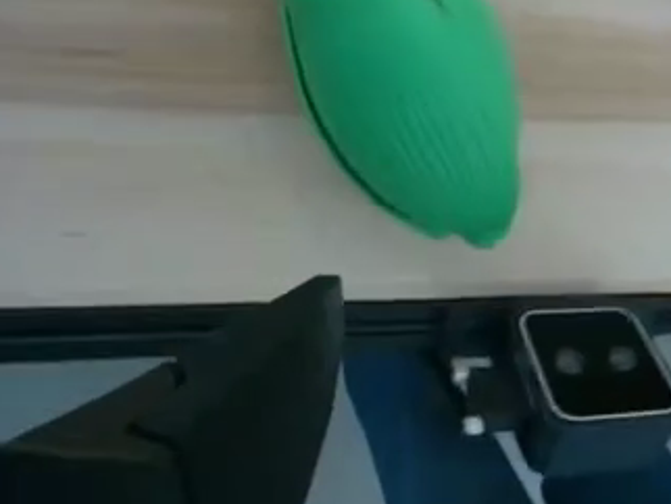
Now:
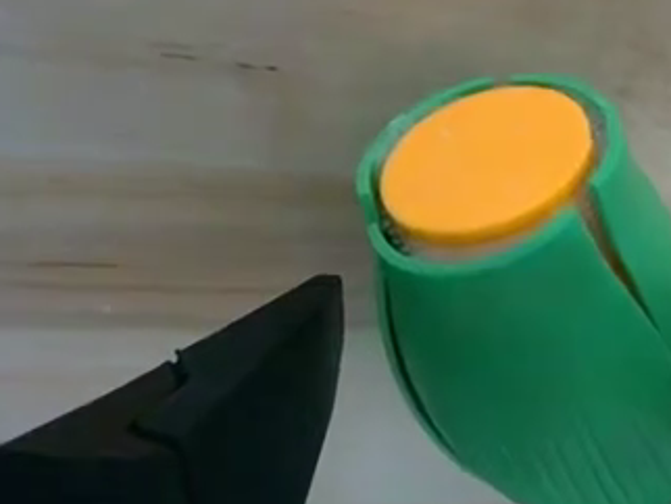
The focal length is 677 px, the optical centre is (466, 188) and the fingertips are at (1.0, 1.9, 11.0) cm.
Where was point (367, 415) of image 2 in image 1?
[310, 185]
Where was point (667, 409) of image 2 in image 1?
[471, 94]
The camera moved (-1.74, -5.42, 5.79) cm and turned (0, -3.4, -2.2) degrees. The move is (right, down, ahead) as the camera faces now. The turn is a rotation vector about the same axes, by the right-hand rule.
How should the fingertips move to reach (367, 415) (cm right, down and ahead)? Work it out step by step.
In image 1: (310, 185)
Lens distortion: small
With the camera's turn undone = (310, 185) rotated by (0, 3.4, 2.2) degrees = (352, 180)
Shift in y = 180 - 415 = -235 px
Pixels from centre = 180 - 188 = -8 px
Depth = (focal length * move down - pixels from centre * move ahead) / shift = (677 * (-5.42) - (-8) * 5.79) / (-235) = (-3669.34 - (-46.32)) / (-235) = -3623.02 / (-235) = 15.4 cm
Right of the camera = (x - centre x) * depth / focal length = (367 - 466) * 15.4 / 677 = -2.3 cm
Down from the camera = (y - centre y) * depth / focal length = (415 - 188) * 15.4 / 677 = 5.2 cm
Offset = (right, down, depth) - fingertips = (-2.3, 5.2, 15.4) - (1.0, 1.9, 11.0) = (-3.3, 3.3, 4.4) cm
Would closing now pinch that exact spot? no
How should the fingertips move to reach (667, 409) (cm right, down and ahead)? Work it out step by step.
In image 1: (471, 94)
Lens distortion: small
With the camera's turn undone = (471, 94) rotated by (0, 3.4, 2.2) degrees = (515, 95)
Shift in y = 95 - 409 = -314 px
Pixels from centre = 95 - 188 = -93 px
Depth = (focal length * move down - pixels from centre * move ahead) / shift = (677 * (-5.42) - (-93) * 5.79) / (-314) = (-3669.34 - (-538.47)) / (-314) = -3130.87 / (-314) = 10.0 cm
Right of the camera = (x - centre x) * depth / focal length = (667 - 466) * 10.0 / 677 = 3.0 cm
Down from the camera = (y - centre y) * depth / focal length = (409 - 188) * 10.0 / 677 = 3.3 cm
Offset = (right, down, depth) - fingertips = (3.0, 3.3, 10.0) - (1.0, 1.9, 11.0) = (2.0, 1.4, -1.0) cm
Would closing now pinch that exact spot? yes
